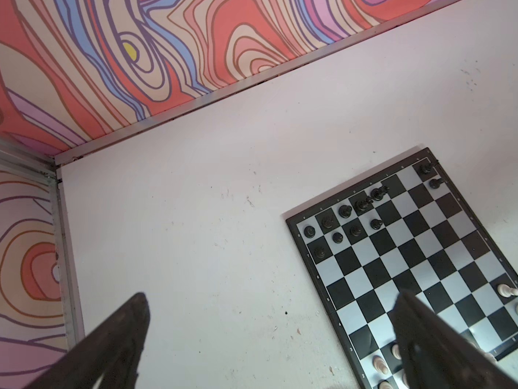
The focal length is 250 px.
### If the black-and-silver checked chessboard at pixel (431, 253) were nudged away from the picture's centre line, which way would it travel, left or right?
Right.

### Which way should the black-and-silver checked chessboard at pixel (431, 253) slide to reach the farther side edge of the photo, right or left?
Left.

